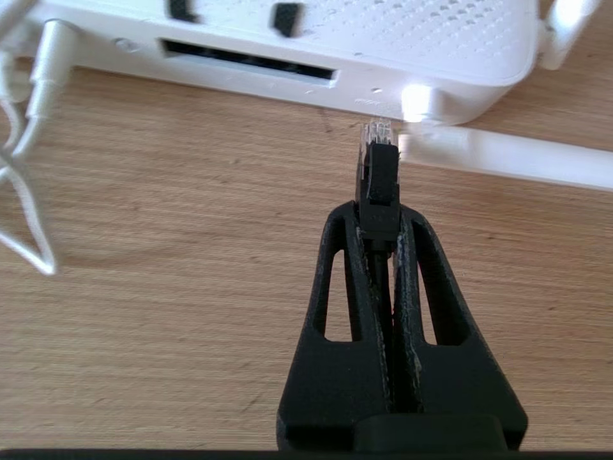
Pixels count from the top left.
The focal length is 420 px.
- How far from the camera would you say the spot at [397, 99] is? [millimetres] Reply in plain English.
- 156 mm, roughly.
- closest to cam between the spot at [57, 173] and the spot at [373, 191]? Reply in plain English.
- That's the spot at [373, 191].
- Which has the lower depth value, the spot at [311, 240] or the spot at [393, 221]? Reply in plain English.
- The closer one is the spot at [393, 221].
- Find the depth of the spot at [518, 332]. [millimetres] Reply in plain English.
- Around 163 mm.
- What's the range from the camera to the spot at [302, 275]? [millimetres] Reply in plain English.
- 154 mm or so.
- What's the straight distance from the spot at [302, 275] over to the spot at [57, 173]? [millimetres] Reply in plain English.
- About 94 mm, straight-line.
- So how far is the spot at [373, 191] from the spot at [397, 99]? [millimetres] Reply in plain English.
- Just about 61 mm.
